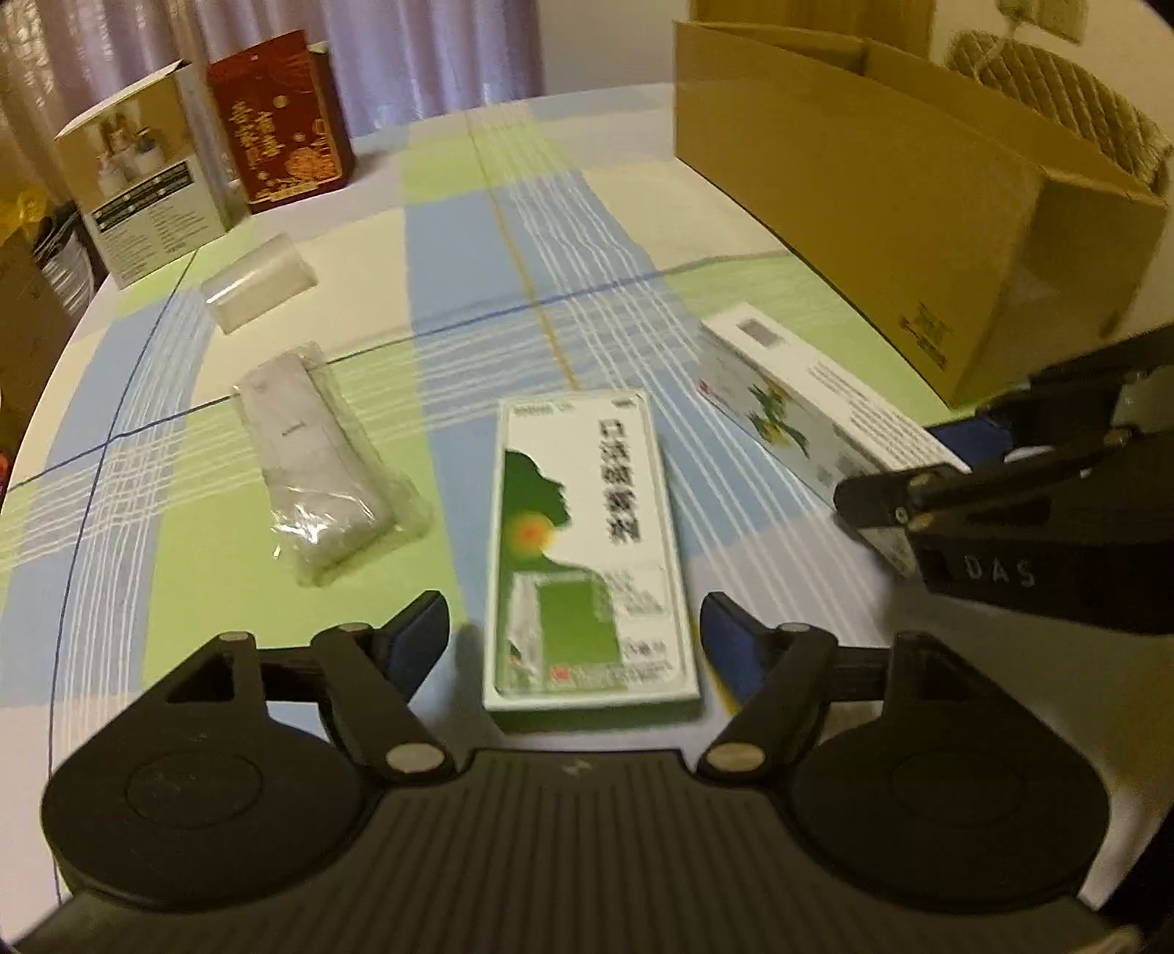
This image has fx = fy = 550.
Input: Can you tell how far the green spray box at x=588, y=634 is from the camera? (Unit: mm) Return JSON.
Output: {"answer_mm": 135}
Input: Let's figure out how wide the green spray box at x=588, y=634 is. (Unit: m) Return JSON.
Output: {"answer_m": 0.053}
